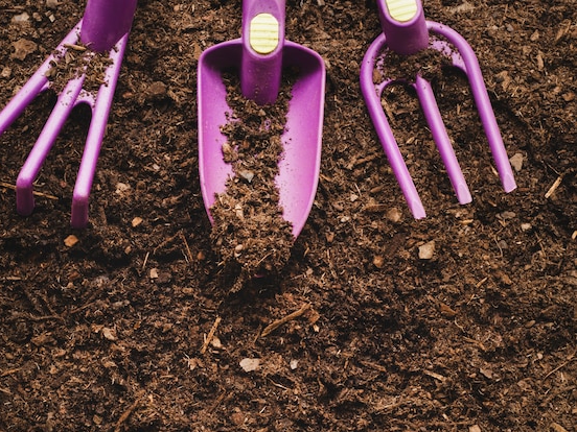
**Estimate depth: the rake tine near [95, 139].
A) 31.1 centimeters
B) 62.2 centimeters**
B) 62.2 centimeters

**Any idea how wide the rake tine near [95, 139] is in cm?**
0.9 centimeters.

**If I set the wood chip near [285, 319] beside the rake tine near [95, 139], which one is bigger?
A) the wood chip
B) the rake tine**
B) the rake tine

